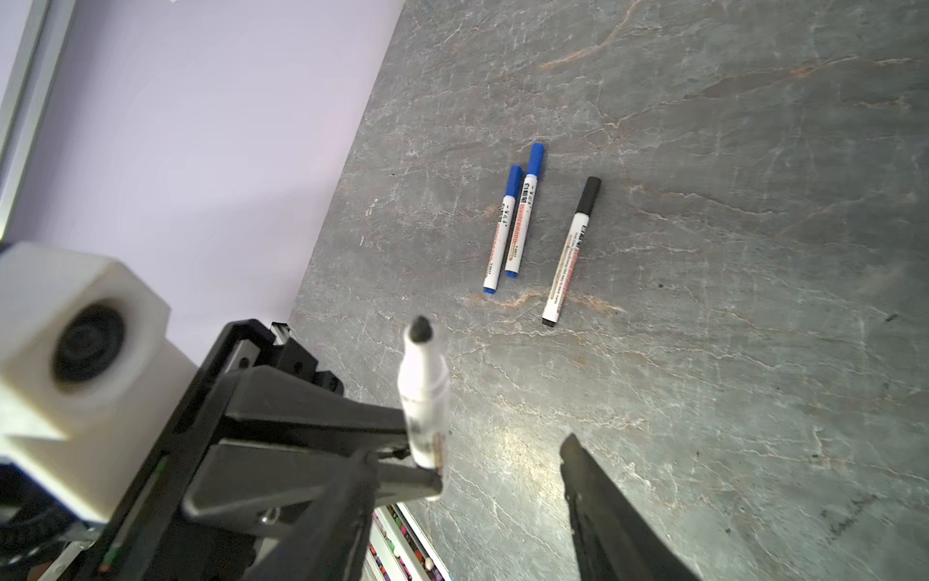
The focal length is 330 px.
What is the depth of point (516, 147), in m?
0.39
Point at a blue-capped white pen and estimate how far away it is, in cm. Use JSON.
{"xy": [524, 211], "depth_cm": 34.5}
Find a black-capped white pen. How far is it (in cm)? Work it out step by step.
Location: (572, 252)
Opposite edges: (547, 325), (594, 177)
Span in the image = sqrt((594 - 547)^2 + (325 - 177)^2) = 155 px
True span ≈ 13.7 cm
Distance = focal length * true span / span in the image = 330 * 13.7 / 155 = 29.2 cm
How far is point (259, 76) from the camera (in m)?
0.55
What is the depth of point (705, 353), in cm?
23.6
